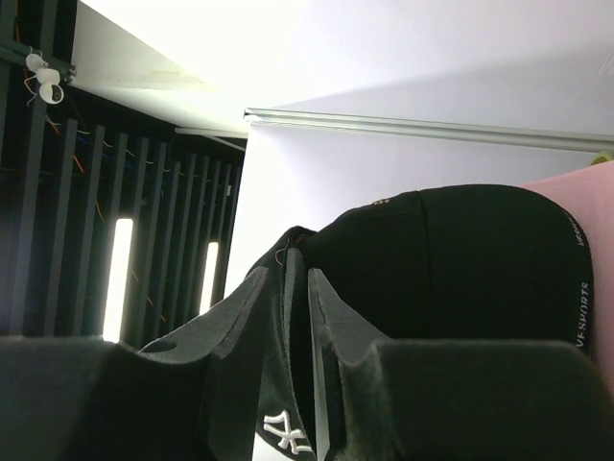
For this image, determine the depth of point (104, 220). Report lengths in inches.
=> 79.8 inches.
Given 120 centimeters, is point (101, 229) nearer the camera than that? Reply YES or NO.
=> NO.
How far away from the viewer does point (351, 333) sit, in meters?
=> 0.083 meters.
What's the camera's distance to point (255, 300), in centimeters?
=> 11.6 centimeters.
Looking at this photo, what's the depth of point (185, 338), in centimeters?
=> 8.0 centimeters.
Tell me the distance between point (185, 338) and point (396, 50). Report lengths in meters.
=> 0.535 meters.
